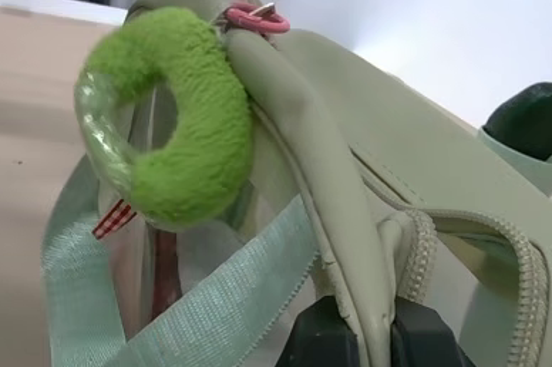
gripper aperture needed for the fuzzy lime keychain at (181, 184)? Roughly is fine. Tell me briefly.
Around 4 centimeters, I'd say.

